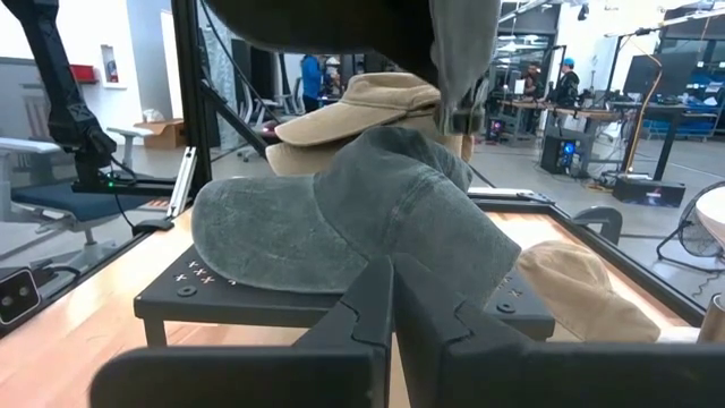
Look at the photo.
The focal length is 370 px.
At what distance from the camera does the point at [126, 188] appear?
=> About 31.0 inches
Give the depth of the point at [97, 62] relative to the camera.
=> About 170.4 inches
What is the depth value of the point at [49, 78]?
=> About 26.1 inches
